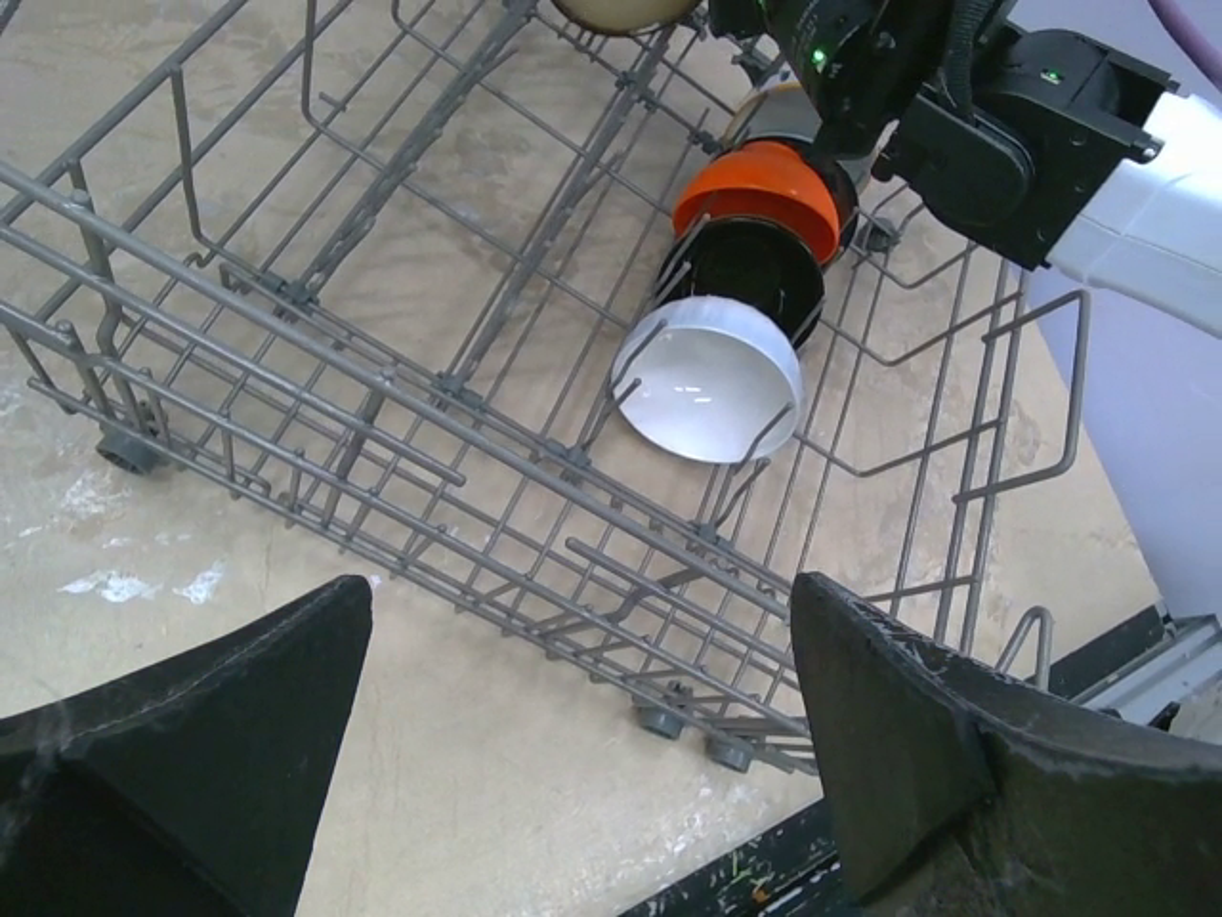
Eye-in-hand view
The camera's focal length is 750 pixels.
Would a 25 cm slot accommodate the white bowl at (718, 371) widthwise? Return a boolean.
true

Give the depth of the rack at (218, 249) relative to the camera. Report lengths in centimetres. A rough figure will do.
44

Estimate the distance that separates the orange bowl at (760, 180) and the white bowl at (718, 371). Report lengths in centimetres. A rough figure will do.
12

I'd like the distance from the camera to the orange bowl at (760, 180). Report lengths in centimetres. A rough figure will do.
47

